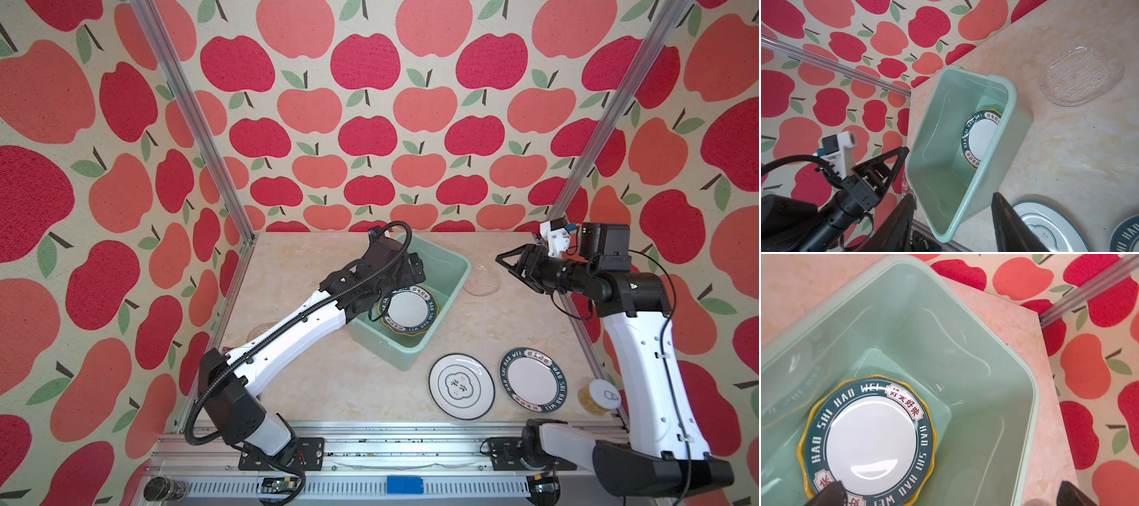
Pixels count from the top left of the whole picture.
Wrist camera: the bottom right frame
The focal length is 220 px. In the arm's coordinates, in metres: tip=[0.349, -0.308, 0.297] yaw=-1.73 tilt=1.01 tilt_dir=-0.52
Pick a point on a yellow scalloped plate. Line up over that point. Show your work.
Yellow scalloped plate: at (800, 447)
Where the gripper would land: (849, 484)
Offset right in the picture ≈ -0.068 m
Offset up in the picture ≈ 0.040 m
Picture right, in the arm's axes = (cos(yaw), sin(yaw)) = (cos(-1.73), sin(-1.73)) = (-0.159, -0.987)
Picture up, in the arm's axes = (-sin(yaw), cos(yaw)) = (0.987, -0.159)
Move = offset right × picture right + offset up × picture up = -0.068 × (-0.159, -0.987) + 0.040 × (0.987, -0.159) = (0.050, 0.061) m
Goal = tip + move = (0.349, -0.308) + (0.050, 0.061) = (0.399, -0.247) m
Distance to move = √(0.050² + 0.061²) = 0.079 m
Lined up already (within 0.02 m)? 0.079 ≥ 0.02, so no
